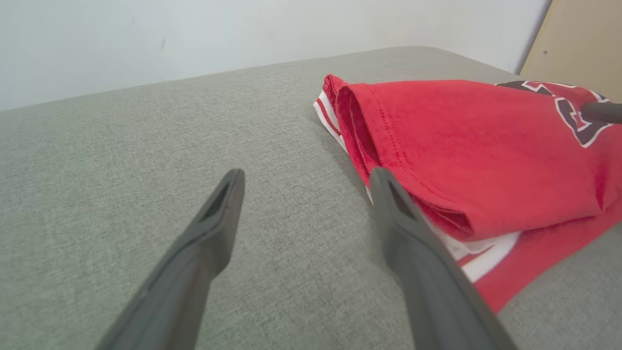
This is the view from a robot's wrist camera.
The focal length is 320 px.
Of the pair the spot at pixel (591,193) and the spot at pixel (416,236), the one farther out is the spot at pixel (591,193).
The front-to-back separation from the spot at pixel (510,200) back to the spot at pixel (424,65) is 245 millimetres.
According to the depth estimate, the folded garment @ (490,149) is 214 millimetres from the camera.
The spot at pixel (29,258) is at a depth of 135 millimetres.
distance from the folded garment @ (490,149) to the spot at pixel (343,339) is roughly 162 millimetres
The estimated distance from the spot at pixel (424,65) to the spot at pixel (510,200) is 300 millimetres.
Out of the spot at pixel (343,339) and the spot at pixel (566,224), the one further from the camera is the spot at pixel (566,224).
